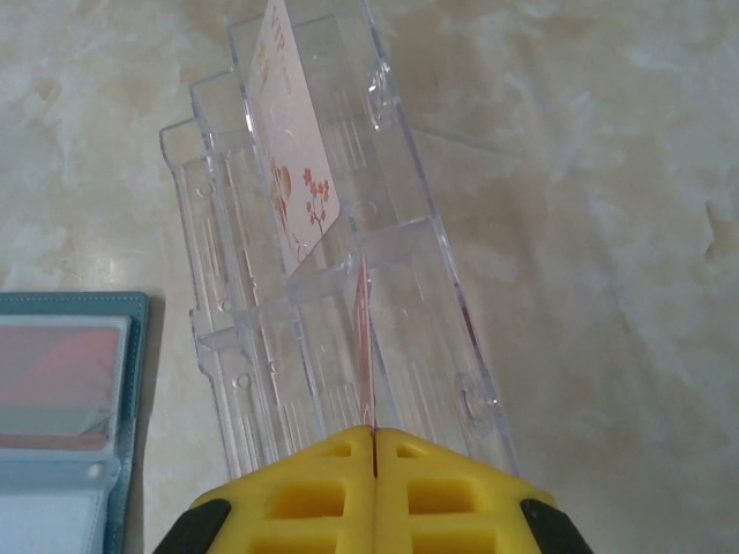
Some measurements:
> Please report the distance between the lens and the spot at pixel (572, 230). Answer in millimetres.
214 millimetres
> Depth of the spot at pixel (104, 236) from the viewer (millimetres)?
229 millimetres
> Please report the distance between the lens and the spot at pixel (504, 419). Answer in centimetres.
19.7 centimetres
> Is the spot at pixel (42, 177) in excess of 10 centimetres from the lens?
Yes
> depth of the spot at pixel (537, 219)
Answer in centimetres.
21.6 centimetres
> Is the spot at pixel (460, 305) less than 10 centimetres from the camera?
No
